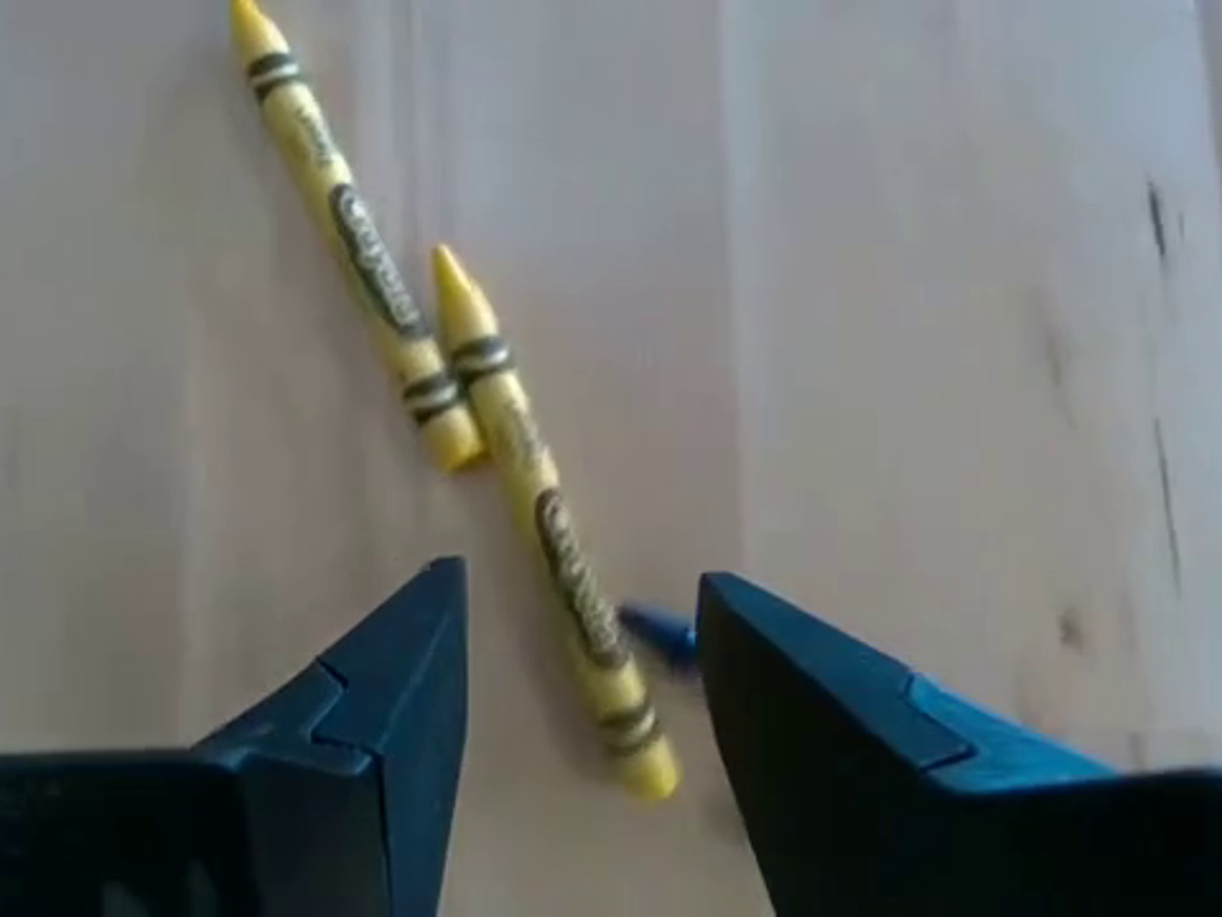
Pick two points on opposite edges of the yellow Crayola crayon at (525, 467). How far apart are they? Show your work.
Actual size ~ 9.3 cm
Edge pixels: (438, 248), (659, 799)
Size in the image = sqrt((659 - 438)**2 + (799 - 248)**2) = 594 px
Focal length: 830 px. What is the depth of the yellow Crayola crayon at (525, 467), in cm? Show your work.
Distance from the camera = focal length * actual size / size in the image = 830 * 9.3 / 594 = 13.0 cm
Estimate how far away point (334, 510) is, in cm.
13.4
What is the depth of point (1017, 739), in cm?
6.5
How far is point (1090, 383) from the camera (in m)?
0.139
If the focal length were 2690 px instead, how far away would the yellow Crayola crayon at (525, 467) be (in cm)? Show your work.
Distance from the camera = focal length * actual size / size in the image = 2690 * 9.3 / 594 = 42.1 cm
